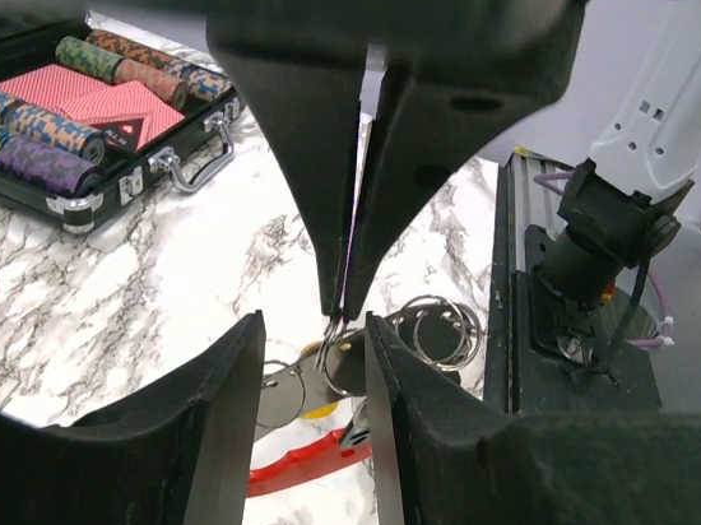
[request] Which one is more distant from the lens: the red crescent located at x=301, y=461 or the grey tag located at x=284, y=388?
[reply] the red crescent
